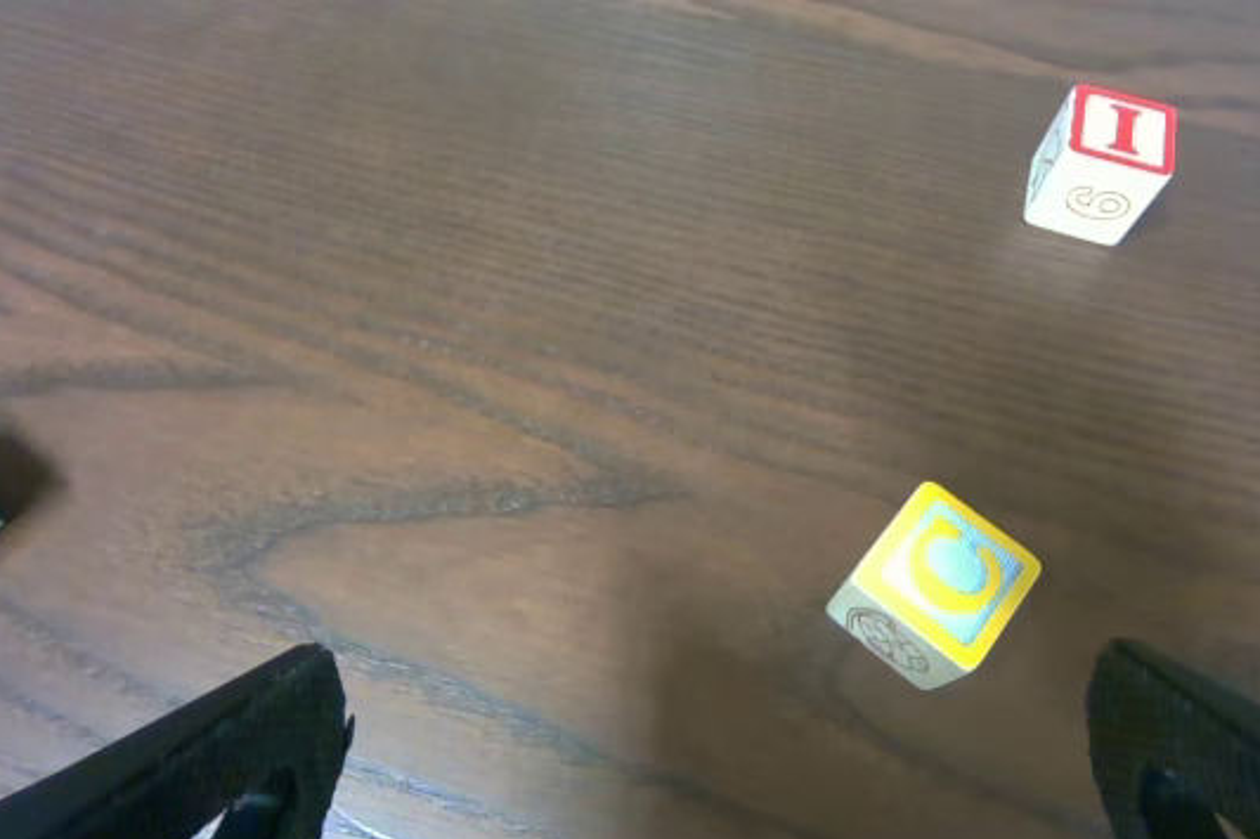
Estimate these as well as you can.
the block located at <925, 603> span across: 3 cm
the block located at <925, 603> camera distance: 15 cm
